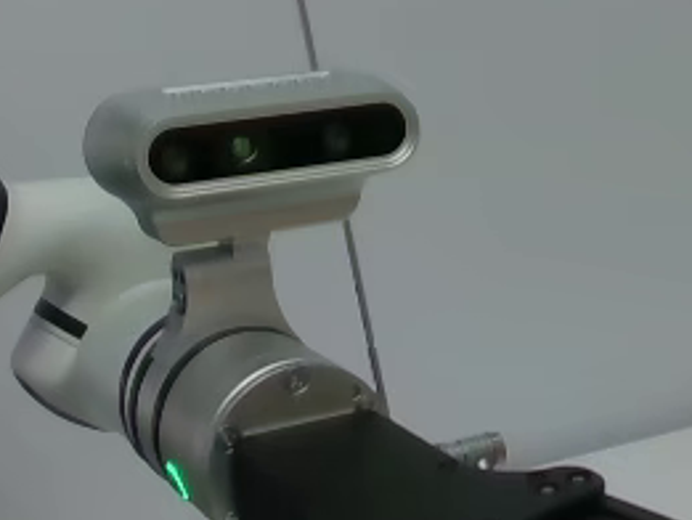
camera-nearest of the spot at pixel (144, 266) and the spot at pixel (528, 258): the spot at pixel (144, 266)
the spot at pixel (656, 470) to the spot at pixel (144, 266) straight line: 38.8 cm
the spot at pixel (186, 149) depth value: 45.5 cm
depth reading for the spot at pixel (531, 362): 92.1 cm
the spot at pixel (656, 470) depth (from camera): 87.0 cm
